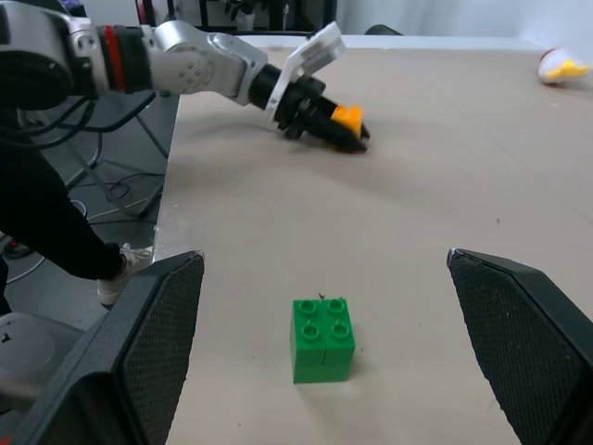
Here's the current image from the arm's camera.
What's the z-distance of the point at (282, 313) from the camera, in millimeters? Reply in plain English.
Measured from the camera, the point at (282, 313) is 243 millimetres away.
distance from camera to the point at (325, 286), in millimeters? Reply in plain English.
The camera is separated from the point at (325, 286) by 262 millimetres.
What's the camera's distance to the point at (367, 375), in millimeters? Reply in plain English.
The distance between the lens and the point at (367, 375) is 215 millimetres.
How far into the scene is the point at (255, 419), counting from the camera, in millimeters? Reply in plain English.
The camera is separated from the point at (255, 419) by 192 millimetres.
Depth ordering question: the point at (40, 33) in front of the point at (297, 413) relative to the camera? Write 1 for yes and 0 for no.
0
